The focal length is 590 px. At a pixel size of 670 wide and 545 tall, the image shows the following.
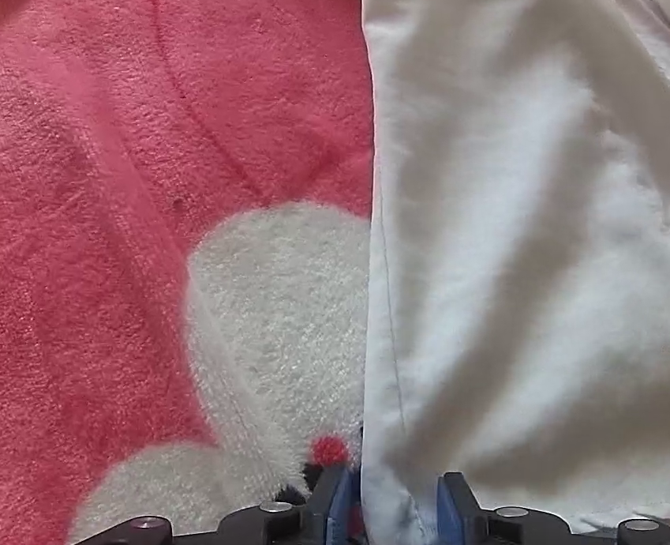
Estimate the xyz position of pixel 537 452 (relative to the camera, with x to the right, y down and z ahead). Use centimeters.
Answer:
(5.8, 5.1, 15.6)

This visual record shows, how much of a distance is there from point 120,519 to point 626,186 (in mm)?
207

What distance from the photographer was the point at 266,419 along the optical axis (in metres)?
0.157

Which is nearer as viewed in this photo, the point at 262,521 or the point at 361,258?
the point at 262,521

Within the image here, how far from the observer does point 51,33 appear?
0.207 meters

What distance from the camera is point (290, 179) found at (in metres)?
0.196

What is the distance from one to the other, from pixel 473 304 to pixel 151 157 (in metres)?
0.113

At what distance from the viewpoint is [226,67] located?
21.4 cm

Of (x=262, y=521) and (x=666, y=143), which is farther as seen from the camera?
(x=666, y=143)

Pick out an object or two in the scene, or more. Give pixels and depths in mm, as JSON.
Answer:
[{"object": "pink fleece blanket", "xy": [36, 182], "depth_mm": 173}, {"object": "white button shirt", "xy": [589, 206], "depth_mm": 199}]

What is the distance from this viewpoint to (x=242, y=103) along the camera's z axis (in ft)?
0.678

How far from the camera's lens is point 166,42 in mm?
215

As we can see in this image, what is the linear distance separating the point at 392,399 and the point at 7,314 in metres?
0.113

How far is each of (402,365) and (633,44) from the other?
0.607 feet

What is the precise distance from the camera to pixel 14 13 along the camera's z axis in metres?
0.209

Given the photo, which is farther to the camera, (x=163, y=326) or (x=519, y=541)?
(x=163, y=326)

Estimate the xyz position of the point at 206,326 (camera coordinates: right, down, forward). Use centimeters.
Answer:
(-3.6, 1.5, 16.5)

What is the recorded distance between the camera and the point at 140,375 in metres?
0.154
